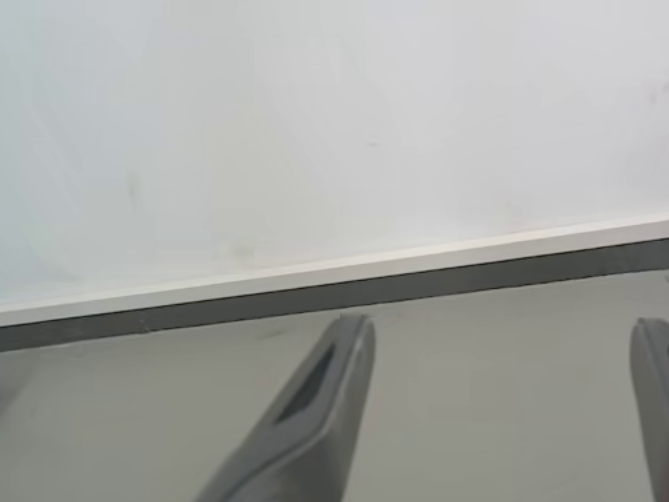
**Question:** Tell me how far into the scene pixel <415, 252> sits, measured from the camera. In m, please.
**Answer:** Approx. 0.726m.

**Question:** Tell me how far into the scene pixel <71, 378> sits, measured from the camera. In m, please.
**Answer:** Approx. 0.912m.

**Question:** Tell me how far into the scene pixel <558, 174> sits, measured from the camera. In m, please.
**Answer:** Approx. 0.624m.

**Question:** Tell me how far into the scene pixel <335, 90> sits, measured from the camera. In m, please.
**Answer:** Approx. 0.644m.

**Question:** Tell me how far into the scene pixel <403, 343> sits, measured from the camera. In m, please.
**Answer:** Approx. 0.724m.

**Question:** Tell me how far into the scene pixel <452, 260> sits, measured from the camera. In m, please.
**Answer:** Approx. 0.709m.

